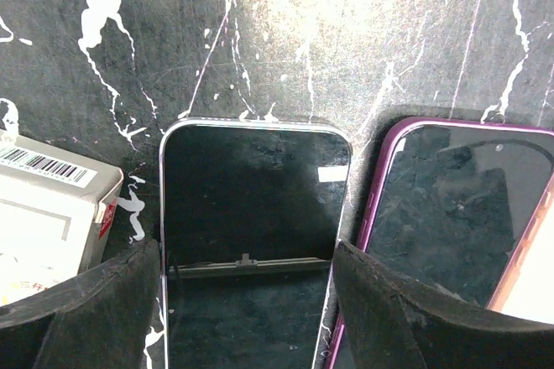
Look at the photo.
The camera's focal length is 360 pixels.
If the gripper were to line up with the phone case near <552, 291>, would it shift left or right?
Right.

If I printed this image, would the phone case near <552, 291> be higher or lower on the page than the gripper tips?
Lower.

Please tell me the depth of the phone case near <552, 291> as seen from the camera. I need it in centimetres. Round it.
18 cm.

